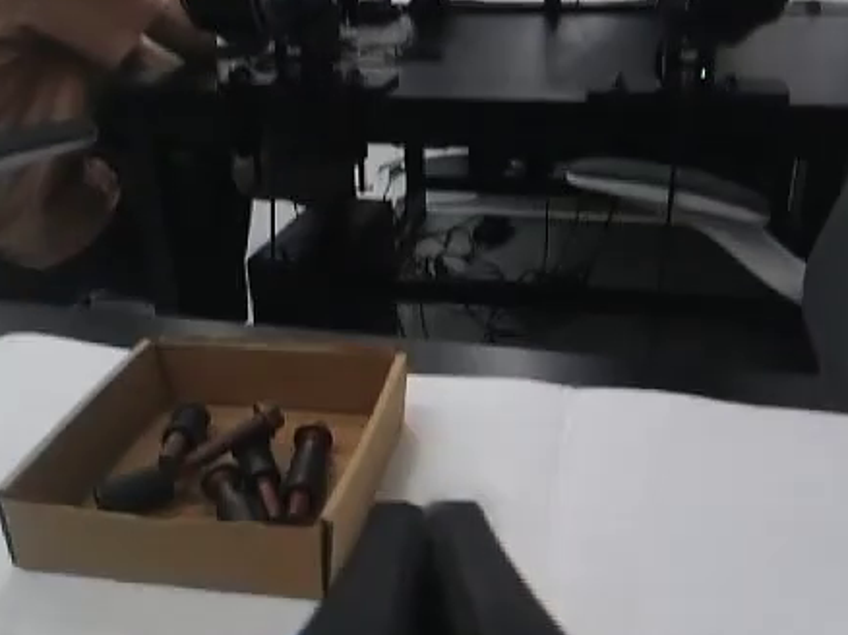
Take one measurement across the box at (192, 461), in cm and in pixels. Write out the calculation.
Real size ≈ 16.1 cm
Edge pixels: (35, 450), (380, 475)
Size in pixels = √((380 - 35)² + (475 - 450)²) = 346 px
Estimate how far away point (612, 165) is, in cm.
123.2
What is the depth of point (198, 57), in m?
1.553
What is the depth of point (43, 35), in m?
1.483
